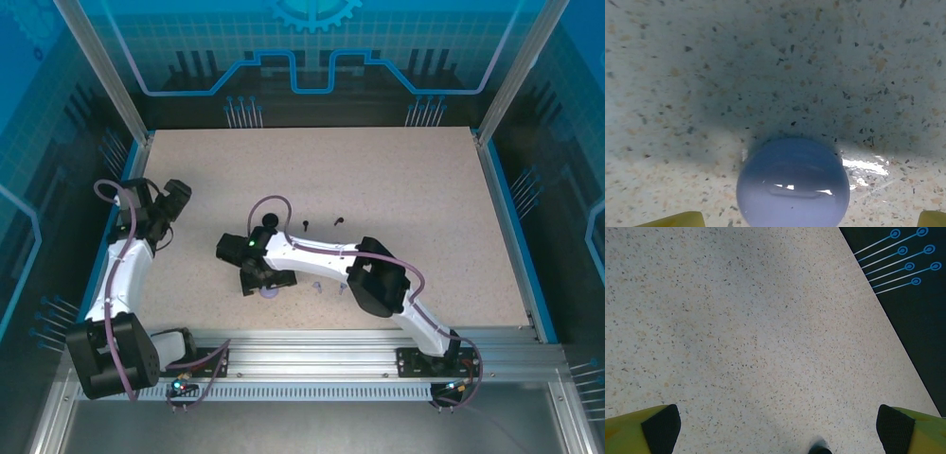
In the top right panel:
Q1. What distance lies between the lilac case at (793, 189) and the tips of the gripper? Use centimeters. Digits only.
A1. 1.6

